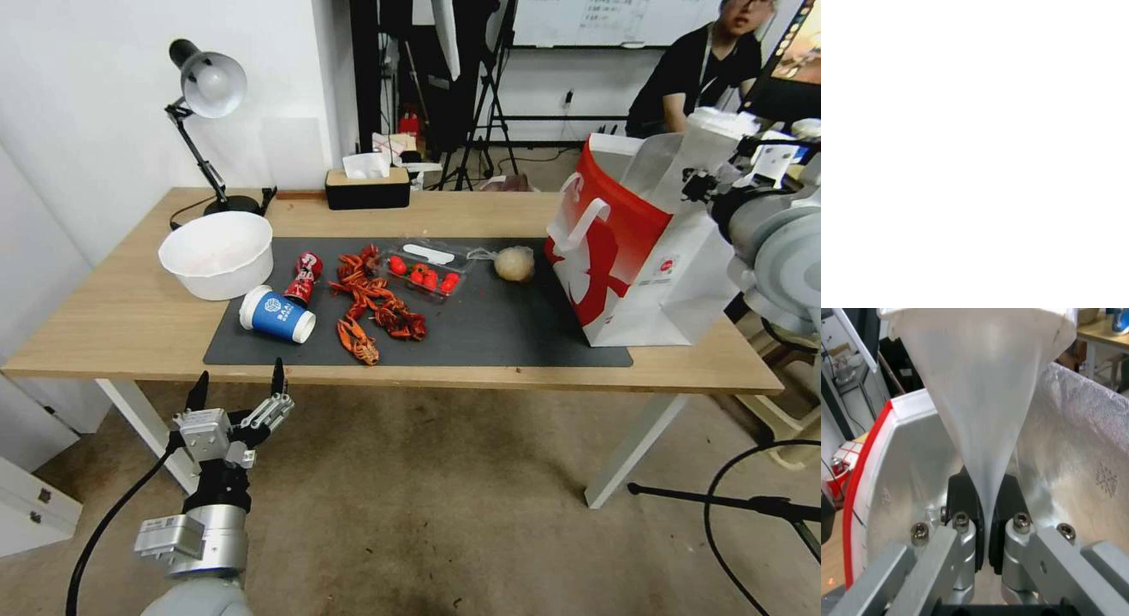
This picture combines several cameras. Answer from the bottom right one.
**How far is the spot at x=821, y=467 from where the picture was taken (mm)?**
Looks like 910 mm.

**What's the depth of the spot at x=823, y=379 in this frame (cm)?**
About 103.1 cm.

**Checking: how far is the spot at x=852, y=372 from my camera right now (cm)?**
147.7 cm from the camera.

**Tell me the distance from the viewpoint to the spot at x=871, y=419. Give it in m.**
That's 1.566 m.

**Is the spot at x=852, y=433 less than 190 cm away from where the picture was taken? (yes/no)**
yes

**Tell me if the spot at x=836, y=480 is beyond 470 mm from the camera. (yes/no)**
yes

